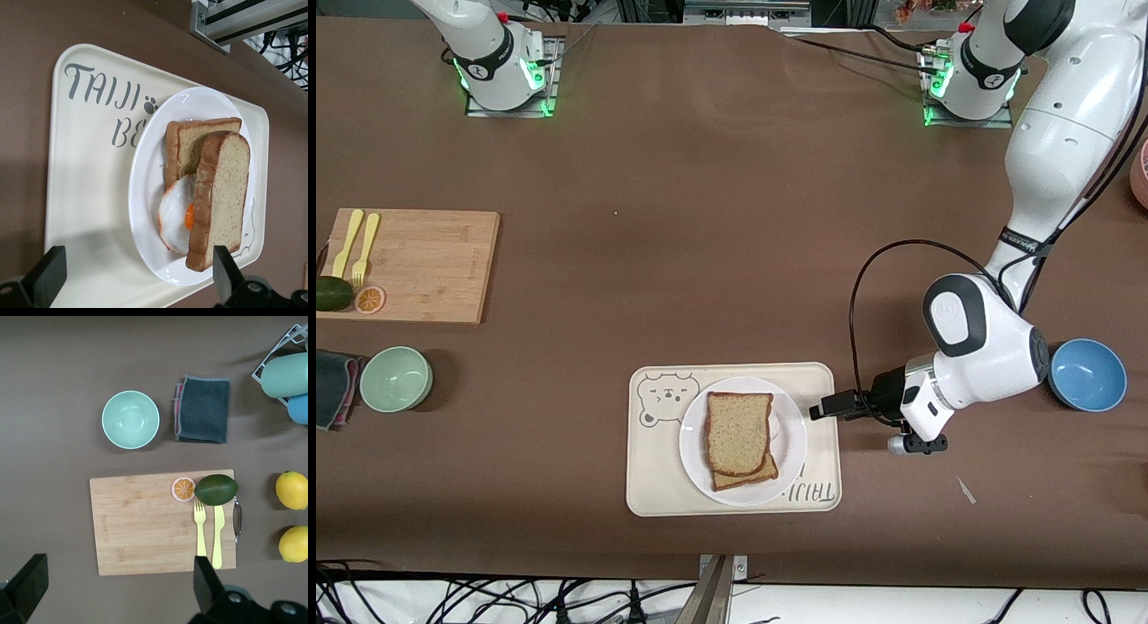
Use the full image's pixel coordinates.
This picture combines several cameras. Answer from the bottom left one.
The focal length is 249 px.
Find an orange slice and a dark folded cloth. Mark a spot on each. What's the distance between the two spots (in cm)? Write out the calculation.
Orange slice: at (183, 488), depth ≈ 56.3 cm
Dark folded cloth: at (202, 409), depth ≈ 54.4 cm
Difference across the image ≈ 17.9 cm
Depth difference = 56.3 − 54.4 = 1.9 cm
Straight-line distance = √(difference across the image² + depth difference²) = √(17.9² + 1.9²) = 18.0 cm
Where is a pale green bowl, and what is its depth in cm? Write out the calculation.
Pixel: (130, 419)
Edges: (130, 390), (130, 449)
Size in pixels = 449 − 390 = 59 px
Real size ≈ 12.2 cm
Depth = focal length × real size ÷ size in pixels = 249 × 12.2 ÷ 59 = 51.5 cm
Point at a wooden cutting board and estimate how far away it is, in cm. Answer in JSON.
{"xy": [138, 525], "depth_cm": 58.1}
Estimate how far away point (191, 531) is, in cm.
57.8
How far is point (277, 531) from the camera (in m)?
0.585
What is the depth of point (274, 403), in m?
0.554
